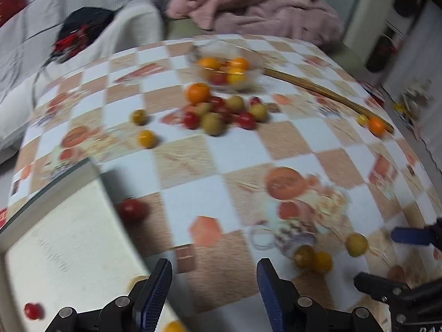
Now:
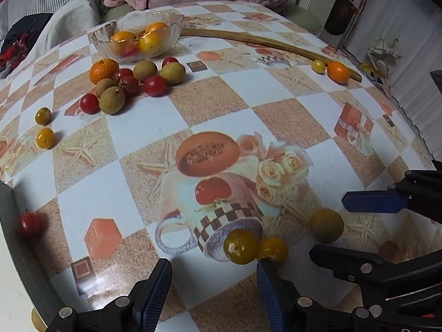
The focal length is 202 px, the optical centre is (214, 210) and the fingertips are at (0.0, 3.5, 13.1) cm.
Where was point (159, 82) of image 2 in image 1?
[250, 118]
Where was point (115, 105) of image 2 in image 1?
[217, 129]
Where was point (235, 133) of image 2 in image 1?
[303, 171]
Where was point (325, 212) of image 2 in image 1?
[357, 236]
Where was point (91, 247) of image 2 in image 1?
[195, 237]
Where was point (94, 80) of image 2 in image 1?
[192, 100]
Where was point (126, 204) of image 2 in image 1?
[227, 209]
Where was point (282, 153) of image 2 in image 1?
[332, 191]
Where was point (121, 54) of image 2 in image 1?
[212, 81]
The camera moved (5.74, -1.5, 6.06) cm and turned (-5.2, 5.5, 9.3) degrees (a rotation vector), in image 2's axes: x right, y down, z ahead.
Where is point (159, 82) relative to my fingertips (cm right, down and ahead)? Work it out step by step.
Match in image 1: (250, 118)
Lens distortion: too large to triangulate
Estimated depth ≈ 16.2 cm
Right of the camera ≈ -5.3 cm
Down from the camera ≈ -12.5 cm
From the fingertips = (right, down, depth) − fingertips = (-5.3, -12.5, 16.2) − (0.0, 3.5, 13.1) = (-5.3, -16.0, 3.1) cm
Would the fingertips close on that exact spot? no
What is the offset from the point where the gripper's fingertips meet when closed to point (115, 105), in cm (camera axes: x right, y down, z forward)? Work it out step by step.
Match in image 1: (217, 129)
Lens distortion: too large to triangulate
Estimated depth ≈ 15.3 cm
Right of the camera ≈ -9.2 cm
Down from the camera ≈ -9.8 cm
From the fingertips = (right, down, depth) − fingertips = (-9.2, -9.8, 15.3) − (0.0, 3.5, 13.1) = (-9.2, -13.3, 2.2) cm
Would the fingertips close on that exact spot? no
